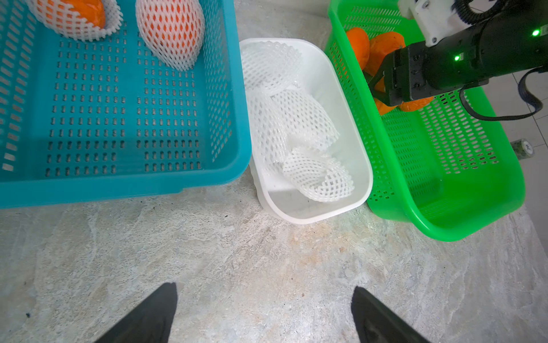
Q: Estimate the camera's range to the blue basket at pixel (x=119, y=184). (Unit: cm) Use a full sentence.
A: The distance from the camera to the blue basket at pixel (x=119, y=184) is 14.1 cm.
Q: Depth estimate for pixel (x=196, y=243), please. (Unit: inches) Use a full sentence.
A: Along the camera's viewing axis, pixel (x=196, y=243) is 9.3 in out.
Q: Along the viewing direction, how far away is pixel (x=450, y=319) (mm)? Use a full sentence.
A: Relative to the camera, pixel (x=450, y=319) sits at a depth of 314 mm.
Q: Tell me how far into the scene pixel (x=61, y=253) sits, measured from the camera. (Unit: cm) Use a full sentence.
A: Seen from the camera, pixel (x=61, y=253) lies at a depth of 19.7 cm.
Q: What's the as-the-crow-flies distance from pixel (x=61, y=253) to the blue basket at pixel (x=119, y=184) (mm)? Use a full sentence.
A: Measured point to point, pixel (x=61, y=253) and the blue basket at pixel (x=119, y=184) are 137 mm apart.
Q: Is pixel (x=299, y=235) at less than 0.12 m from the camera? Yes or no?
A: No
